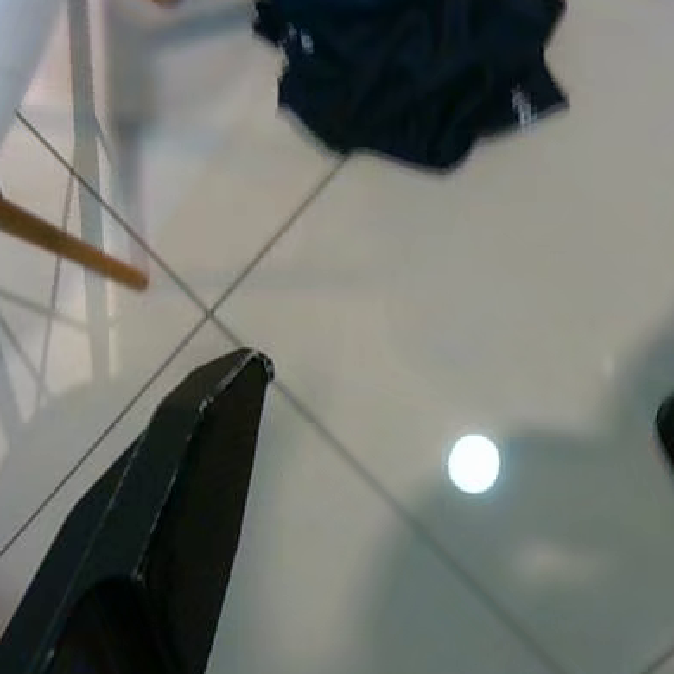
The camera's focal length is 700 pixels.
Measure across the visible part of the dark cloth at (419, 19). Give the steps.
True size ≈ 28.6 cm
Endpoints: (258, 19), (557, 19)
Size in pixels = 557 - 258 = 299 px
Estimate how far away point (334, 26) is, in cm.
60.8
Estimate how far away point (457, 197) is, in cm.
66.1
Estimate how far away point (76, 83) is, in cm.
79.7
